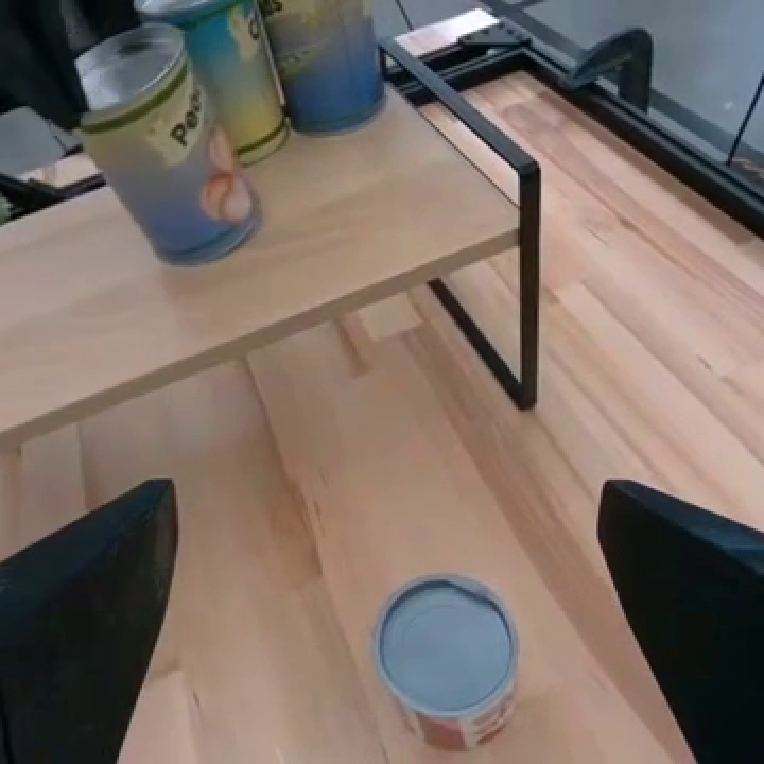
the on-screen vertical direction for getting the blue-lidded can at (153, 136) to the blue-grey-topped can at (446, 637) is down
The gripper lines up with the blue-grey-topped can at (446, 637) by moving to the right.
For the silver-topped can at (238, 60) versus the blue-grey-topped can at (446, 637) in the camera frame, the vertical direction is up.
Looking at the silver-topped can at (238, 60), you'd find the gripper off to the right in this shot.
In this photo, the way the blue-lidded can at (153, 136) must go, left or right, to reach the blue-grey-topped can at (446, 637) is right.
